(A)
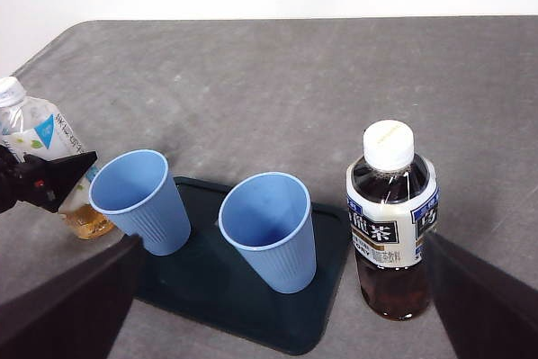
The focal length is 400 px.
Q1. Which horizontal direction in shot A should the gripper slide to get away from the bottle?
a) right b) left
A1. b) left

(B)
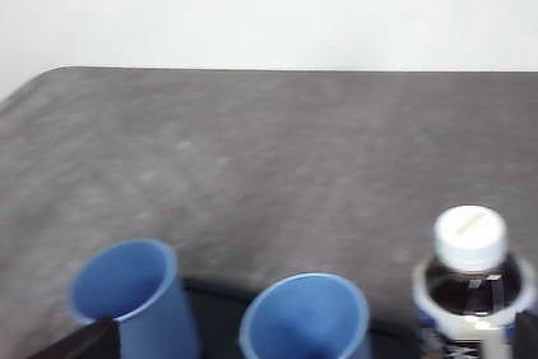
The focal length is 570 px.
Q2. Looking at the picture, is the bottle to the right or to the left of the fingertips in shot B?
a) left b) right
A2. b) right

